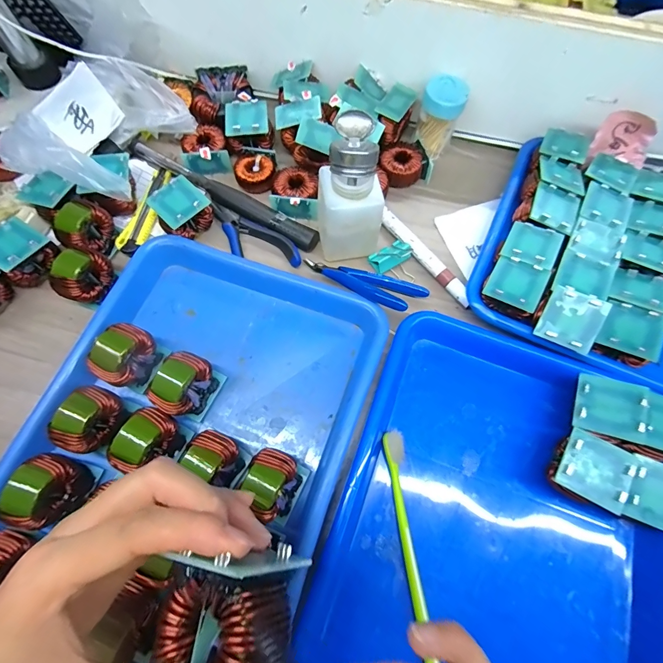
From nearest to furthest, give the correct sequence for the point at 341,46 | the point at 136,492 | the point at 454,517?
the point at 136,492
the point at 454,517
the point at 341,46

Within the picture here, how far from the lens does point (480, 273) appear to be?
347 millimetres

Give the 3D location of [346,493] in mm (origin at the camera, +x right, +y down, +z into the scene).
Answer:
(11, 123, 274)

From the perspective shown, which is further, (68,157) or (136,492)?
(68,157)

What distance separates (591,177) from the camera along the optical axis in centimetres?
37.0

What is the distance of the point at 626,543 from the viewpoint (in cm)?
28.6

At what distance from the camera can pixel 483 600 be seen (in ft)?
0.895

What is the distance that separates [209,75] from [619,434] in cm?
53.6

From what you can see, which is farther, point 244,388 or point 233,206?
point 233,206

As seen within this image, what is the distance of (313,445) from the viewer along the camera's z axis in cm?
30.6

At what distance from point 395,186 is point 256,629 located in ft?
1.323

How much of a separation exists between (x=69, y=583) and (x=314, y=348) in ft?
0.768

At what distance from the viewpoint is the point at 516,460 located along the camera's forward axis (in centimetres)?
30.9

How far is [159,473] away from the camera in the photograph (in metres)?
0.149

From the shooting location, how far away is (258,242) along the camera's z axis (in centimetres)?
38.7

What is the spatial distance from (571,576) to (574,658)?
5.1cm

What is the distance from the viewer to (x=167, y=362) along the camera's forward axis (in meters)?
0.282

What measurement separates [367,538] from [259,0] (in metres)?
0.515

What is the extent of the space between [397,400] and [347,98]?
1.054 feet

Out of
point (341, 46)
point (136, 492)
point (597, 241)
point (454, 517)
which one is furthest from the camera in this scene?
point (341, 46)

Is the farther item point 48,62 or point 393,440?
point 48,62

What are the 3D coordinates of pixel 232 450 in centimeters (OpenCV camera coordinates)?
(-7.5, 9.1, 27.3)

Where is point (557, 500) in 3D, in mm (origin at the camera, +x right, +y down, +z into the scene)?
(187, 140, 299)
